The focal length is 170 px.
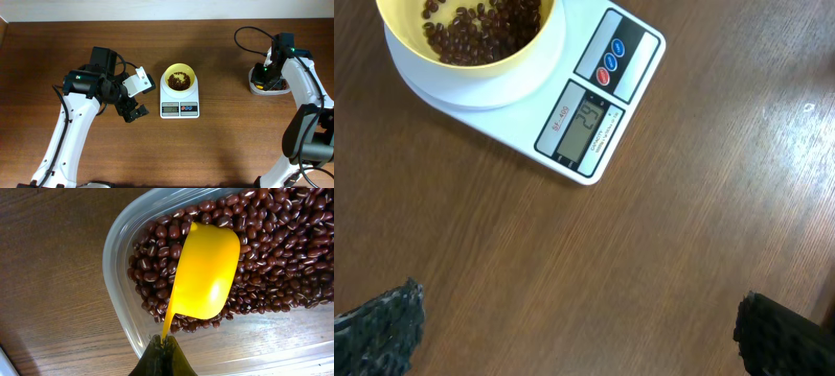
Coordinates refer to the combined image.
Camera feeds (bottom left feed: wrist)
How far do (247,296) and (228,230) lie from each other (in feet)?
0.193

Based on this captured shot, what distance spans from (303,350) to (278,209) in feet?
0.489

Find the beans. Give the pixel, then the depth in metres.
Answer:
(276, 245), 0.118 metres

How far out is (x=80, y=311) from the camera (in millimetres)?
185

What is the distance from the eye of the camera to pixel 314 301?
12.0 centimetres

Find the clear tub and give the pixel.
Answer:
[115,266]

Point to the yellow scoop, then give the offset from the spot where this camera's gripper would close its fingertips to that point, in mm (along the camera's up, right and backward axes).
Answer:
(206,273), offset (39, 24, -5)

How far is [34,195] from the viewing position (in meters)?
0.156

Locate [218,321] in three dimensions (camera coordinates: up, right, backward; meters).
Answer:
(-0.034, 0.046, -0.147)

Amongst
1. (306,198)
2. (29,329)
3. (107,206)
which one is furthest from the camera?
(29,329)

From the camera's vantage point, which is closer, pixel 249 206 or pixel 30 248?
pixel 249 206

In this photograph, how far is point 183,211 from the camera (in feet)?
0.383

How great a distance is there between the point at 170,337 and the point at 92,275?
119 millimetres

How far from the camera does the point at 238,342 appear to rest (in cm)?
17.6

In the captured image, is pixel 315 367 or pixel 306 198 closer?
pixel 306 198

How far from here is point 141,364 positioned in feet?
0.204

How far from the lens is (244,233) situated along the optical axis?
0.379 feet

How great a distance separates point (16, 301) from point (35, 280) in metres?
0.039

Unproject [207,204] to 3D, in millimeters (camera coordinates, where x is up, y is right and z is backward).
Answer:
(51, 28, -112)

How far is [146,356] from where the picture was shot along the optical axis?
0.221 ft
